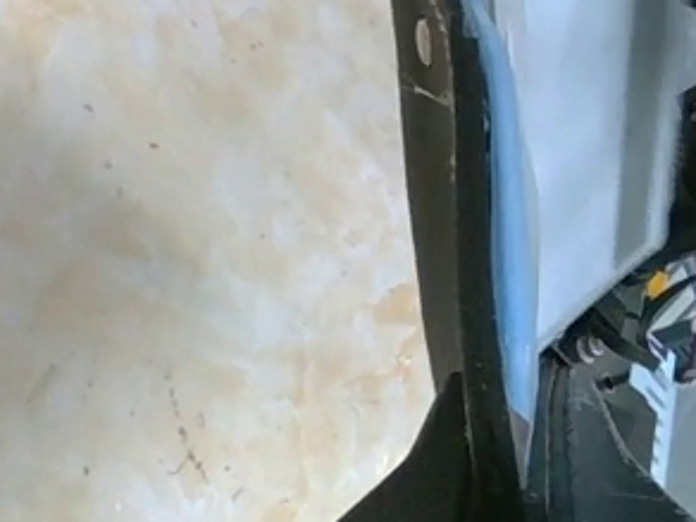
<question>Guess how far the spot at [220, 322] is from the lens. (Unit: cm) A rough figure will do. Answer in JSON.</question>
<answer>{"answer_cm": 32}</answer>
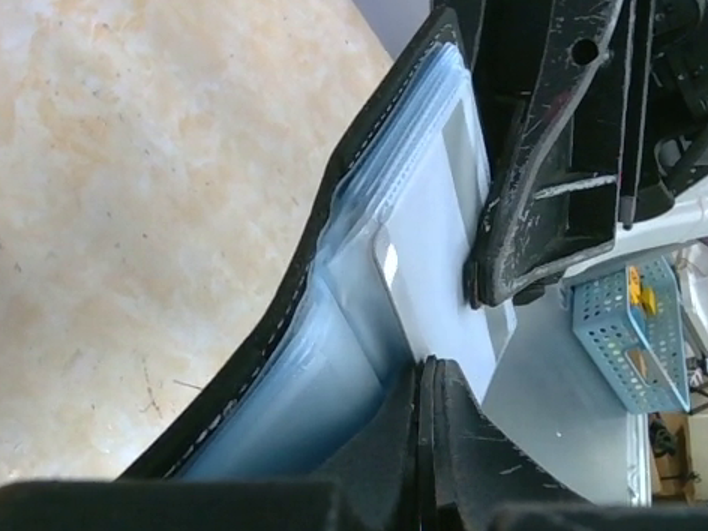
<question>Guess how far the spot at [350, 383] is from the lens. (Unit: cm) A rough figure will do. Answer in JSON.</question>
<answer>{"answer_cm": 11}</answer>
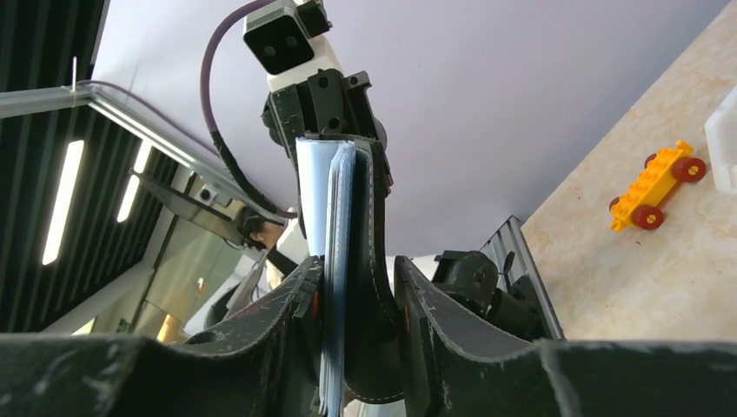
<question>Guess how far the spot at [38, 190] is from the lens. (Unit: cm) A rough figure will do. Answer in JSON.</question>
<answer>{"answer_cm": 246}</answer>
